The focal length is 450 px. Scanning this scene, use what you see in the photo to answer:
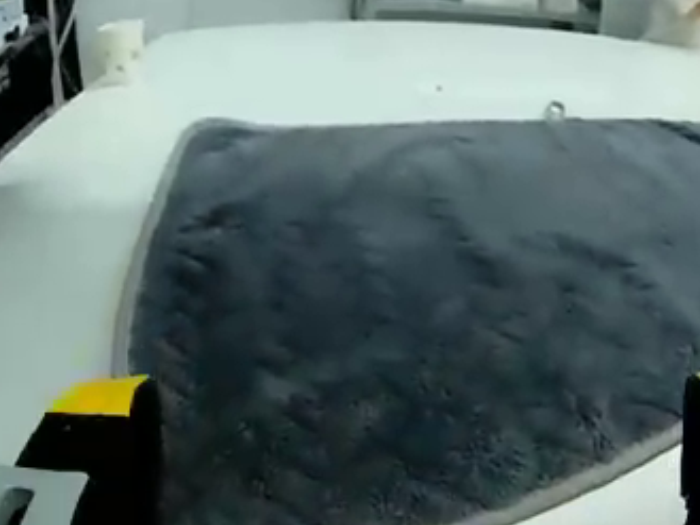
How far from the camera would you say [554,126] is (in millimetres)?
380

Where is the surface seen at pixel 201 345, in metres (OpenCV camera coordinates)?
(-0.060, 0.034, 0.173)

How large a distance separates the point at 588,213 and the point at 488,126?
152 mm

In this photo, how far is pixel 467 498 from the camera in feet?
0.405

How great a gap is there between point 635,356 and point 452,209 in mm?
136

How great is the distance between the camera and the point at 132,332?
0.173 meters

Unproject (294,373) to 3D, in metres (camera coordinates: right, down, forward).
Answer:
(-0.021, 0.041, 0.165)

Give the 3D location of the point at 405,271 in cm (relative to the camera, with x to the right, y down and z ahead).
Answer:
(2.6, 0.4, 21.4)

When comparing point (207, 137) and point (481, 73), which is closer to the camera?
point (207, 137)

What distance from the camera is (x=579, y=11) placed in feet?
6.871

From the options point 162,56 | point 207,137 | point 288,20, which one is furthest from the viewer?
point 288,20

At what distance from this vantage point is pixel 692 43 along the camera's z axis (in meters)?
1.087

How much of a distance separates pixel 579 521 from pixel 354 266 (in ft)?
0.487

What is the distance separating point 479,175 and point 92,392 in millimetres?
267

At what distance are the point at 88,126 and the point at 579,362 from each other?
49.2 cm

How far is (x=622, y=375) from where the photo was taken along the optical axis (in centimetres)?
15.5

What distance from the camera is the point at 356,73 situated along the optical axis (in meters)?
0.550

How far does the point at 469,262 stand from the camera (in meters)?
0.219

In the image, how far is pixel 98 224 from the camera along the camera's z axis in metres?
0.269

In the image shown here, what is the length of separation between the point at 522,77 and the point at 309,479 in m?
0.602

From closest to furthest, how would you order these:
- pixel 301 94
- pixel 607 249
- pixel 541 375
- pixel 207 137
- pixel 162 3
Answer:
pixel 541 375, pixel 607 249, pixel 207 137, pixel 301 94, pixel 162 3

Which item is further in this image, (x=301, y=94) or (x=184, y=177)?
(x=301, y=94)

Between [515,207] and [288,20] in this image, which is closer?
[515,207]
